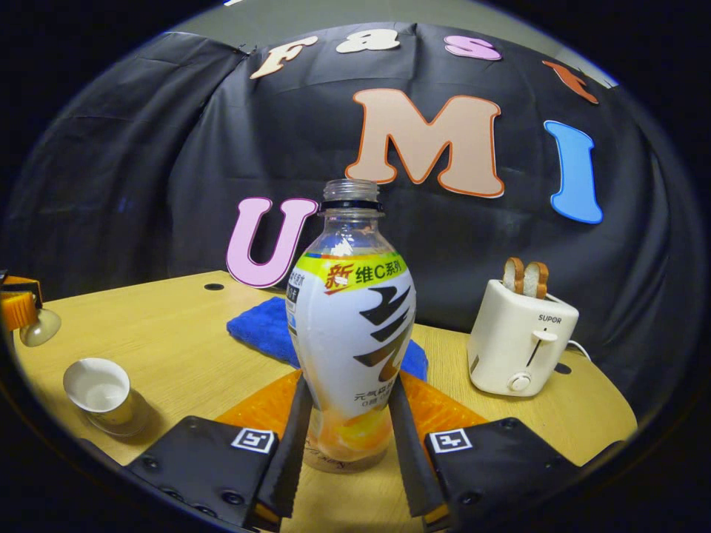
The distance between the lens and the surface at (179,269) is 0.779m.
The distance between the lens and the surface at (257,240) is 0.671m.
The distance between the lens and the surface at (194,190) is 0.719m.
